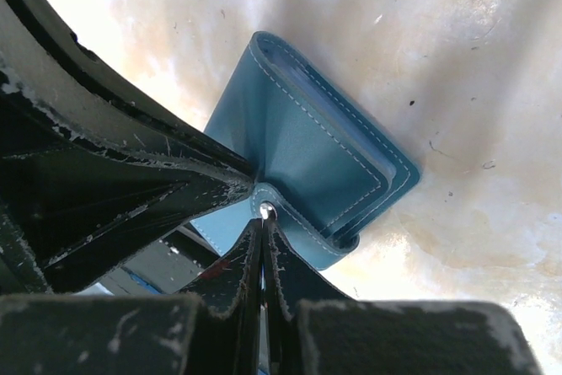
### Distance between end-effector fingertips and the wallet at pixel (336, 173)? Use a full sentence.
From the fingertips, the distance to the wallet at pixel (336, 173) comes to 1.6 inches.

